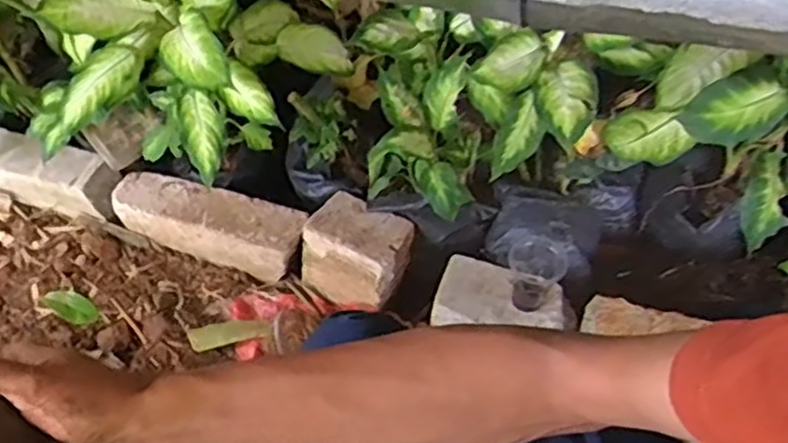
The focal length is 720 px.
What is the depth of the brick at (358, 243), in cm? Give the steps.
Endpoints: (302, 229), (403, 275)
True span ~ 16.2 cm
Span in pixels = sqrt((403 - 302)**2 + (275 - 229)**2) = 111 px
Distance from the camera = focal length * true span / span in pixels = 720 * 16.2 / 111 = 105.1 cm
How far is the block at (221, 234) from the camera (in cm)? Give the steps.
Endpoints: (111, 193), (298, 248)
True span ~ 30.3 cm
Span in pixels = sqrt((298 - 111)**2 + (248 - 193)**2) = 195 px
Distance from the camera = focal length * true span / span in pixels = 720 * 30.3 / 195 = 111.9 cm
